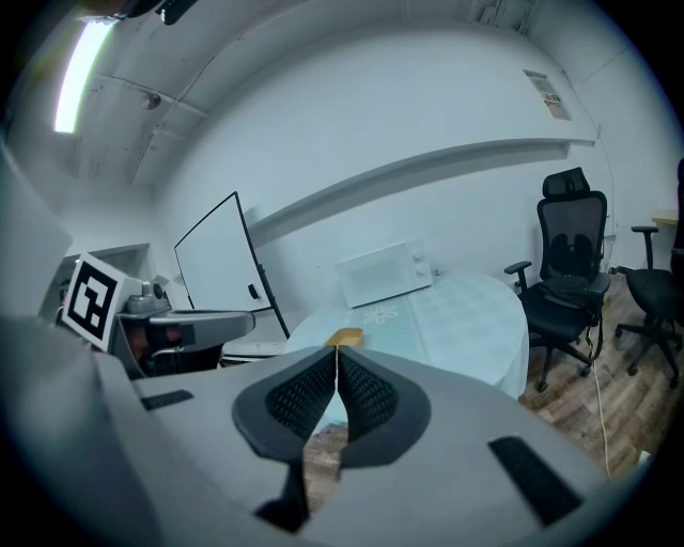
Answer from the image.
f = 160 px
Say the depth of the surface at (x=397, y=267).
Options: 200 centimetres | 123 centimetres | 76 centimetres | 46 centimetres
76 centimetres
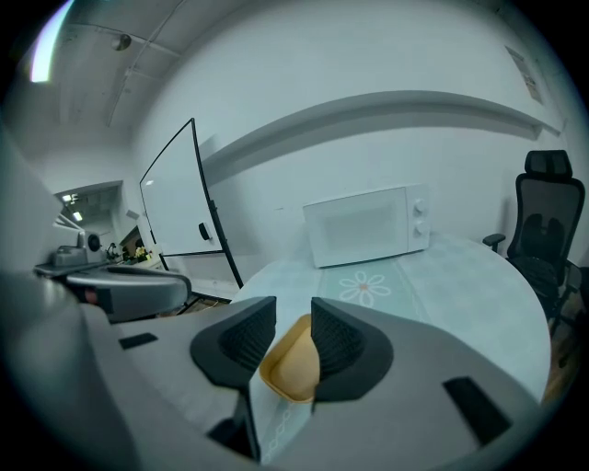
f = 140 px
Say the depth of the surface at (x=342, y=300).
Options: 69 centimetres | 35 centimetres
35 centimetres
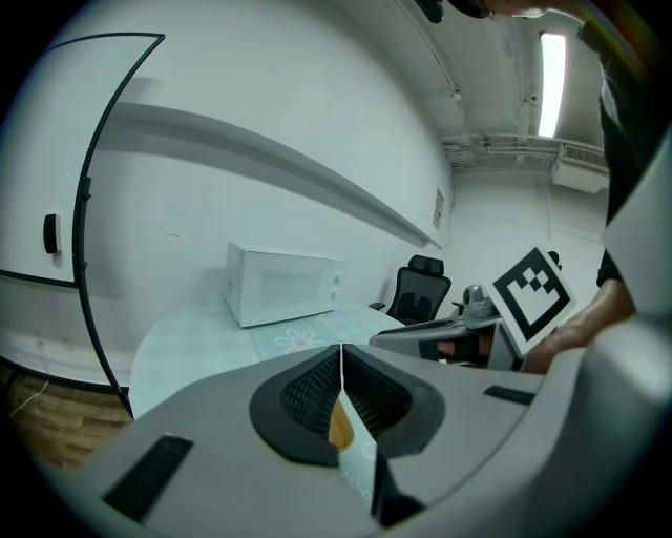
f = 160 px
Say the depth of the surface at (x=441, y=313).
Options: 399 centimetres | 91 centimetres | 149 centimetres | 244 centimetres
244 centimetres
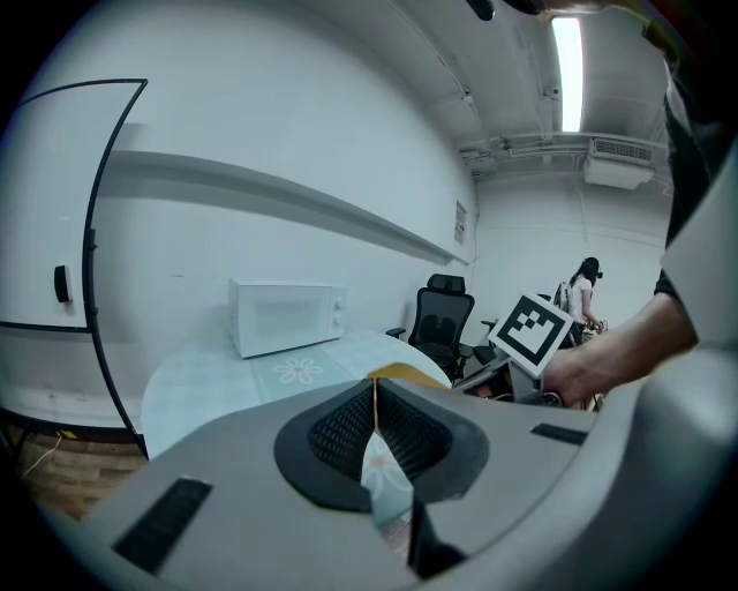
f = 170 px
Say the depth of the surface at (x=263, y=264).
Options: 39 centimetres | 83 centimetres
83 centimetres
